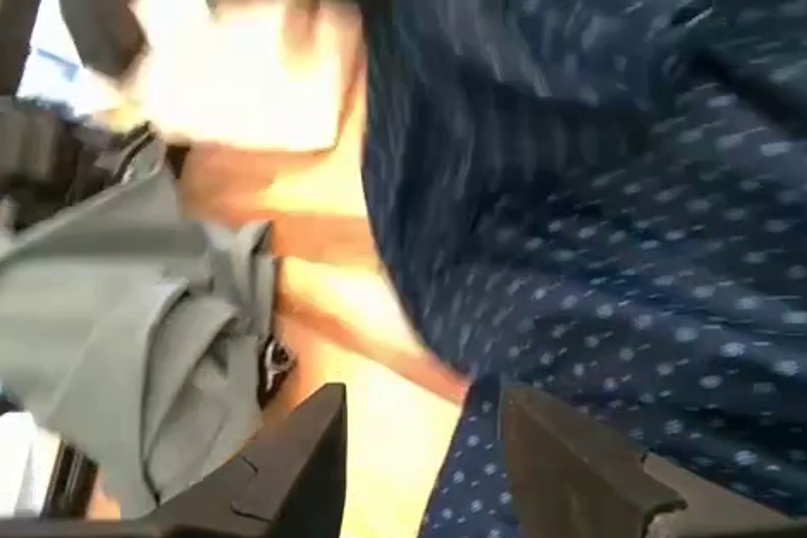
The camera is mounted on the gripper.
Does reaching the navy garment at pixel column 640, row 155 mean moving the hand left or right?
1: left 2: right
2
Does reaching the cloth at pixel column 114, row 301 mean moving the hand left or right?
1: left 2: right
1
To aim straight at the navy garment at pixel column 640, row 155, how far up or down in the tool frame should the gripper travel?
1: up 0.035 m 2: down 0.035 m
1
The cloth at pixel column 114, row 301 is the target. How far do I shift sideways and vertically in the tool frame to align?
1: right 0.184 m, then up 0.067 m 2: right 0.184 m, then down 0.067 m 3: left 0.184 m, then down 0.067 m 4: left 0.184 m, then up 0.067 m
3
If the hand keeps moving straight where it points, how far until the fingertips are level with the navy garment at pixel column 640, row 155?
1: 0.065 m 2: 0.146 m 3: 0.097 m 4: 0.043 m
2
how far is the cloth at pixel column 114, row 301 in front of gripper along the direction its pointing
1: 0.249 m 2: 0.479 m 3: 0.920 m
1
